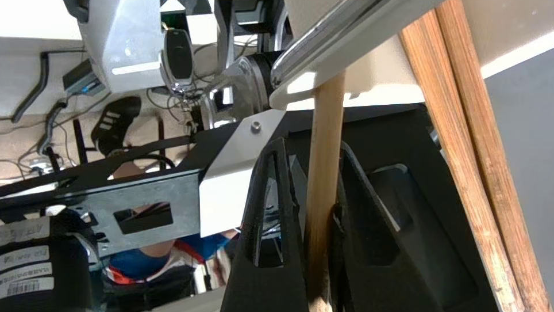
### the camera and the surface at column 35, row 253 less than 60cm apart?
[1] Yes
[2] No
1

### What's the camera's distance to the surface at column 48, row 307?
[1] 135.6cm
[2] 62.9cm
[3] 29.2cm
3

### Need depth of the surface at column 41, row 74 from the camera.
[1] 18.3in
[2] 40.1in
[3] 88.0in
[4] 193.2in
2

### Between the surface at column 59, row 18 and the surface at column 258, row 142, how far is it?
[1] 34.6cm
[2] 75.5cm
2

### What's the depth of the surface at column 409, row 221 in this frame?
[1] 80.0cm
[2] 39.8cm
2

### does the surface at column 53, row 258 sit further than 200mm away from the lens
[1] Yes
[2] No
1

